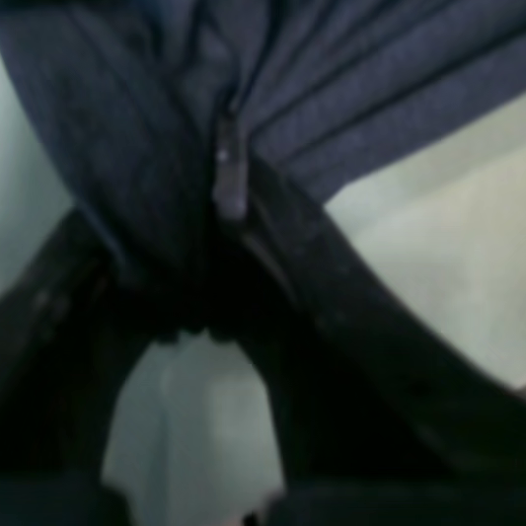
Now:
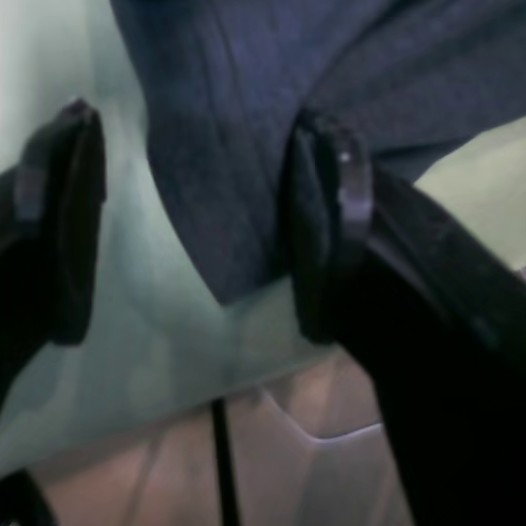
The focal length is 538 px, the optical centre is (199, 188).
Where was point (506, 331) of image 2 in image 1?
on the gripper
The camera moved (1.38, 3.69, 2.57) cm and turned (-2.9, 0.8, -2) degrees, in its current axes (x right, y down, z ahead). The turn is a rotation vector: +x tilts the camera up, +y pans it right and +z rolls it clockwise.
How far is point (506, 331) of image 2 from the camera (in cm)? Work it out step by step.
In image 1: it moves with the camera, so can't triangulate
Estimated depth ≈ 5.9 cm
